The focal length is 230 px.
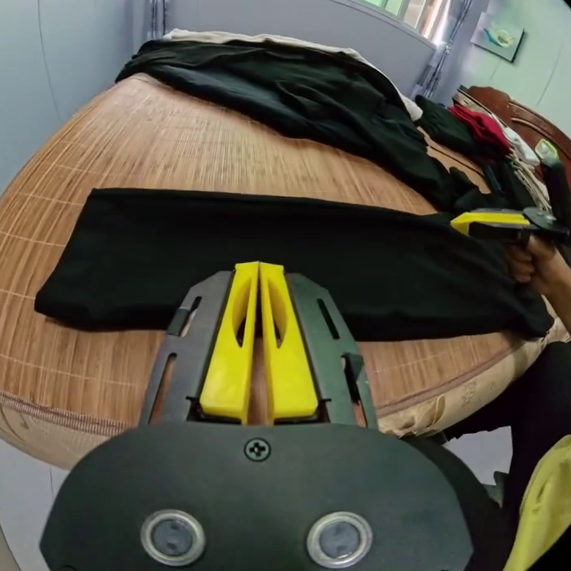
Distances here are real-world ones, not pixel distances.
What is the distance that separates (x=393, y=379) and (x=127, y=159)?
626 millimetres

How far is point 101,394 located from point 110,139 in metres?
0.534

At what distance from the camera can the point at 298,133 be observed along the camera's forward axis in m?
0.560

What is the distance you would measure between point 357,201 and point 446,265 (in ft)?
0.791

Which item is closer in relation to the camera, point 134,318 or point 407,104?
point 134,318

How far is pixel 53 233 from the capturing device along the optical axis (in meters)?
0.236

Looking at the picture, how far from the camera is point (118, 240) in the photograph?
268 millimetres

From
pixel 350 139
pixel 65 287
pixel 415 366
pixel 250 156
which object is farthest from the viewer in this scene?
pixel 350 139

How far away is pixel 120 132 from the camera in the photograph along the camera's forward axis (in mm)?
385

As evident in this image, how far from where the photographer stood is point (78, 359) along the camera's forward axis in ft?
0.637

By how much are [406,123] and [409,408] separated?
1064 millimetres

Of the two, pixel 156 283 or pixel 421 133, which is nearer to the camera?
pixel 156 283

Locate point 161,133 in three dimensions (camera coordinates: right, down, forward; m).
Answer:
(-0.299, -0.376, 0.438)

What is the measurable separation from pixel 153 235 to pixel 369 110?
89.5cm

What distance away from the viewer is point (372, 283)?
0.351 m

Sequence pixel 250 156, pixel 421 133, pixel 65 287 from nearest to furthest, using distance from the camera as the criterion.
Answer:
pixel 65 287, pixel 250 156, pixel 421 133

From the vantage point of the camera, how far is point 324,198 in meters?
0.459

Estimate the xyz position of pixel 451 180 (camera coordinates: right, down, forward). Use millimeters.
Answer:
(630, -372, 686)

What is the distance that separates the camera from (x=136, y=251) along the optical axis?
27.1 cm

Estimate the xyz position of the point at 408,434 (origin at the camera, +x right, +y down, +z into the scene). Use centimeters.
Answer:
(19.1, 22.4, 28.2)

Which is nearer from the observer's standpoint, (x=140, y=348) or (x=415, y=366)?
(x=140, y=348)

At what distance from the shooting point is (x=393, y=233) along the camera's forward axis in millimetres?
419

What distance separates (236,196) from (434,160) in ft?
2.588
